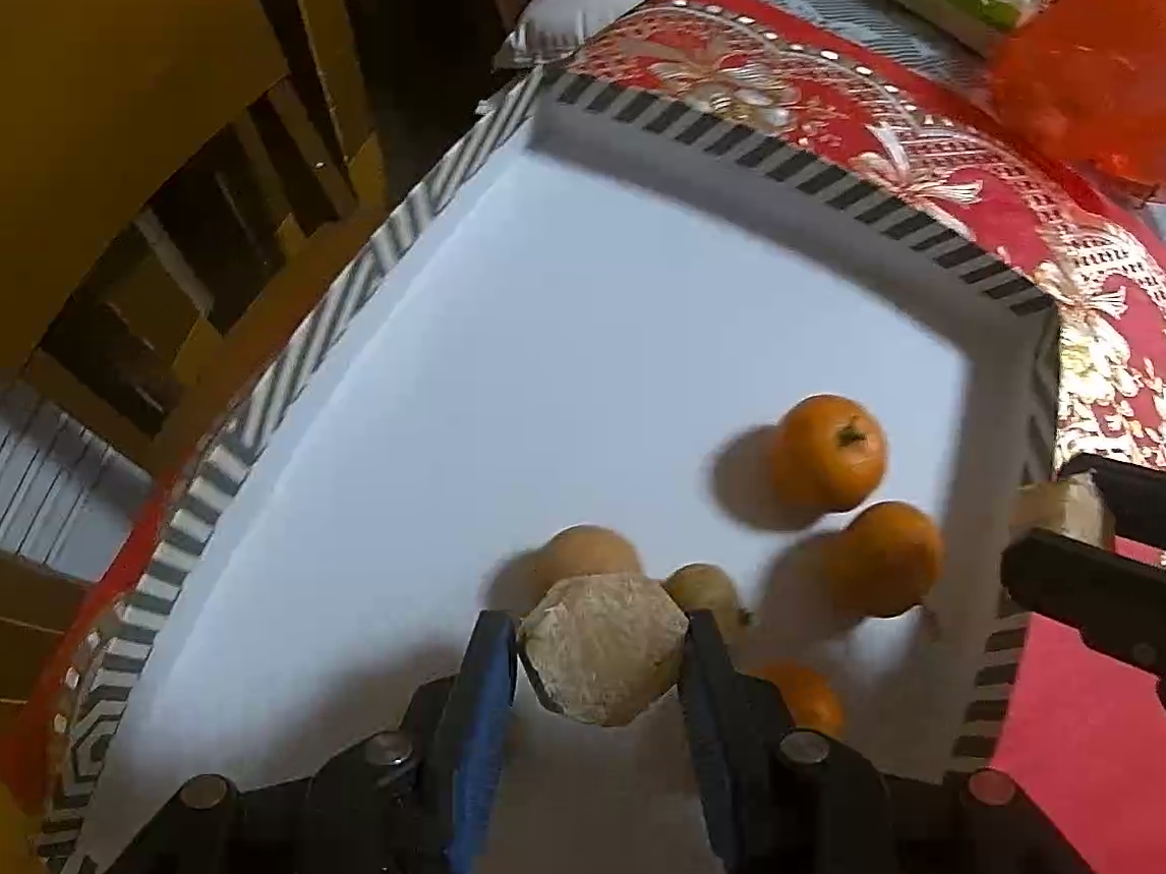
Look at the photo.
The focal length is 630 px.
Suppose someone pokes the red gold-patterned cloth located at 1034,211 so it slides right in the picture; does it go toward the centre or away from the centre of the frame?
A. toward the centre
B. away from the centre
B. away from the centre
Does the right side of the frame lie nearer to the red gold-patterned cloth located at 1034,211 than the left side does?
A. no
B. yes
B. yes
